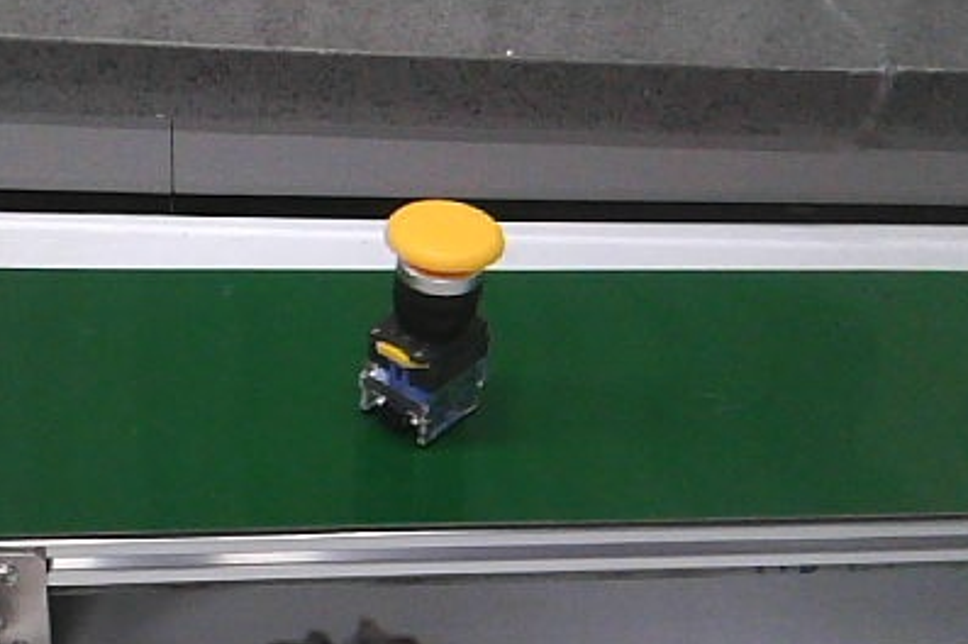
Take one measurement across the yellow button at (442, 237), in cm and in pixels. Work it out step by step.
Real size ≈ 3.7 cm
Opposite edges: (386, 237), (503, 237)
Apparent size = 503 - 386 = 117 px
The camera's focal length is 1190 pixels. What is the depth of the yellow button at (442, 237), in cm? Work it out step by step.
Distance = focal length * real size / apparent size = 1190 * 3.7 / 117 = 37.6 cm
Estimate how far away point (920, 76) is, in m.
0.627
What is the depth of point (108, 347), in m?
0.440
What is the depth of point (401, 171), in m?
0.646
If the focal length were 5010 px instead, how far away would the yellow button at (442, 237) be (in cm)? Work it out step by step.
Distance = focal length * real size / apparent size = 5010 * 3.7 / 117 = 158.4 cm
